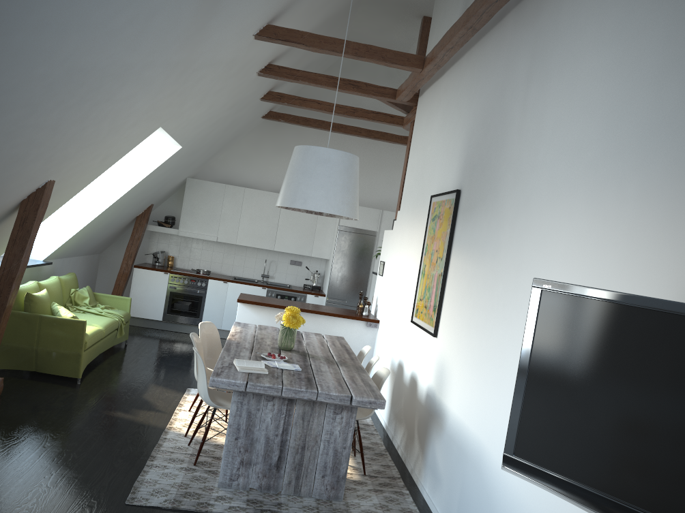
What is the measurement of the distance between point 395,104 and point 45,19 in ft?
16.2

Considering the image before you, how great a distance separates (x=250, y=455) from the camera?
13.2 ft

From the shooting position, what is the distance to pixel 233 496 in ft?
12.8

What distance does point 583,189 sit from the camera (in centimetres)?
285

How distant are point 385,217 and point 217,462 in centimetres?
569

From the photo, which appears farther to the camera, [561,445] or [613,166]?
[613,166]

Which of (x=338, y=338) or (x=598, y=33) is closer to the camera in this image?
(x=598, y=33)

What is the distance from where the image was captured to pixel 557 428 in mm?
1840

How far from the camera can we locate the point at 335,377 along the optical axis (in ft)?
14.2

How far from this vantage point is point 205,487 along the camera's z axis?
3977 mm

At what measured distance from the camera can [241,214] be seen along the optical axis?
31.1ft

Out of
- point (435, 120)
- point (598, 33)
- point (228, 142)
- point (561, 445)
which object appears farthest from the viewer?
point (228, 142)

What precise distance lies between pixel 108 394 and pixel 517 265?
13.3 feet

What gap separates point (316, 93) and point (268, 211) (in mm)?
2167

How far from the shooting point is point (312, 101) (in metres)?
8.25

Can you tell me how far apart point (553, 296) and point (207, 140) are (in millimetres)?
6849

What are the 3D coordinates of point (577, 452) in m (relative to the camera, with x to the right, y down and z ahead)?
(0.69, 0.58, 1.78)

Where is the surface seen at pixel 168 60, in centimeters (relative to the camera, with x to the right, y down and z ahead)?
(-132, -149, 461)

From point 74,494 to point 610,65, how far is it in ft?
12.3

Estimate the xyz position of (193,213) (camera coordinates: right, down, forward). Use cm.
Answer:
(-231, -67, 940)

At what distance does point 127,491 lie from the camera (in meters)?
3.76

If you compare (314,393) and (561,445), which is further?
(314,393)

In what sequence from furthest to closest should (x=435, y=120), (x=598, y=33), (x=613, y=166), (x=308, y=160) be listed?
1. (x=435, y=120)
2. (x=308, y=160)
3. (x=598, y=33)
4. (x=613, y=166)
